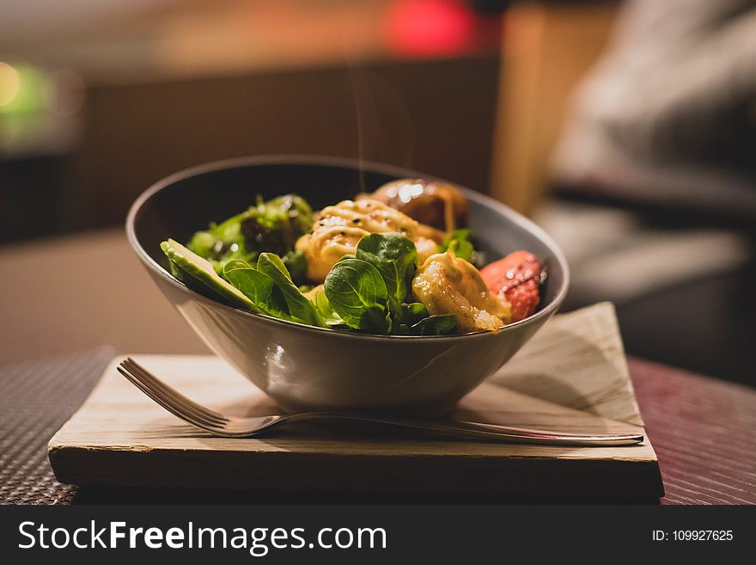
measured depth of the stainless steel fork = 468 mm
measured depth of the avocado slice = 444 mm
measured depth of the golden fried piece at (352,230) = 481 mm
measured depth of the gray ceramic bowl = 436 mm
